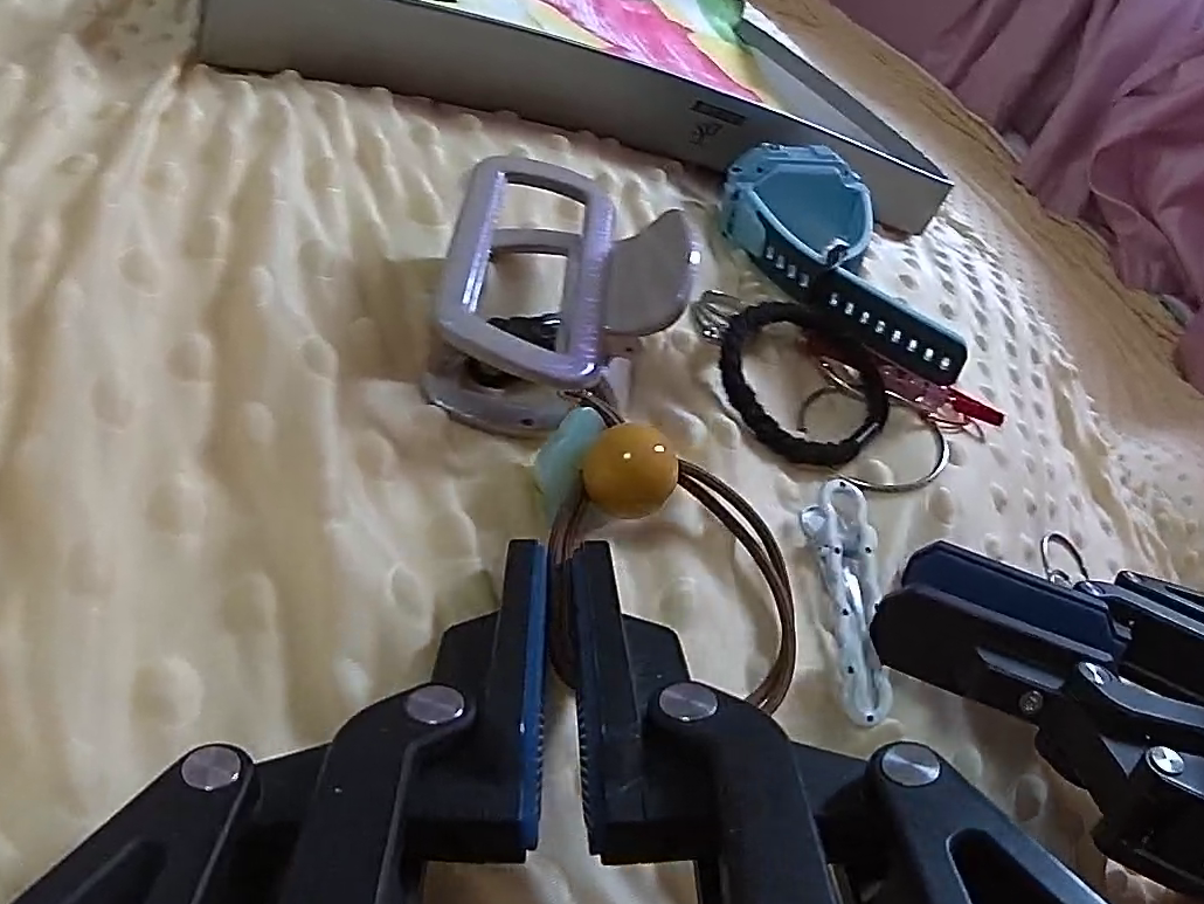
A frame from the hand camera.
farther of the yellow bead and the shallow grey tray at (263,15) = The shallow grey tray
